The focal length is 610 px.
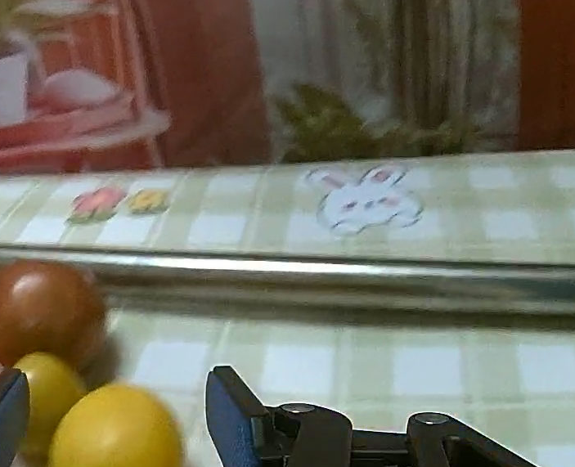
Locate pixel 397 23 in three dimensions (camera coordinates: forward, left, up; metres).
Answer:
(0.589, -0.120, 0.207)

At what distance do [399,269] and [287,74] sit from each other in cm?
36.8

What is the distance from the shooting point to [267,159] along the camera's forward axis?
0.688 meters

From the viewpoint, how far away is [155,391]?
0.959 ft

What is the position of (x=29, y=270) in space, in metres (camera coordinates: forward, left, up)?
(0.284, 0.126, -0.018)

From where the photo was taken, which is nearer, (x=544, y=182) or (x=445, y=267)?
(x=445, y=267)

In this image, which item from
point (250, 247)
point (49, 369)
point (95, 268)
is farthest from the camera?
point (250, 247)

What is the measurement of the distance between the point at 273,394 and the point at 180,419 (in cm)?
4.6

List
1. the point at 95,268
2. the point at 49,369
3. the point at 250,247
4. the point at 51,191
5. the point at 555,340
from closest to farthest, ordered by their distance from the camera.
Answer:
1. the point at 49,369
2. the point at 555,340
3. the point at 95,268
4. the point at 250,247
5. the point at 51,191

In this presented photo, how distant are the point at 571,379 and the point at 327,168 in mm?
258

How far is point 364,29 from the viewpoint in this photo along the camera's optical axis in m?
0.596

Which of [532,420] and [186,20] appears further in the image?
[186,20]

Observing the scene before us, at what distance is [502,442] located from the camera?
25.2 cm

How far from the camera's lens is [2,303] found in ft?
0.900

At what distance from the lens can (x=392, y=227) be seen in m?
0.391

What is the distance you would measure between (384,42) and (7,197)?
0.394m

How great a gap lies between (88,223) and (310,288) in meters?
0.190

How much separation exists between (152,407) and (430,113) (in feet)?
1.650

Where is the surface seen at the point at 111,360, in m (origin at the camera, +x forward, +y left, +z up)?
(0.310, 0.091, -0.068)

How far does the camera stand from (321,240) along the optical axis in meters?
0.387

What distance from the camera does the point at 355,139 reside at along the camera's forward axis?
0.666 meters

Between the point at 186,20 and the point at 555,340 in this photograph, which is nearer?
the point at 555,340

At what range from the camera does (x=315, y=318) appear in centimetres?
32.7
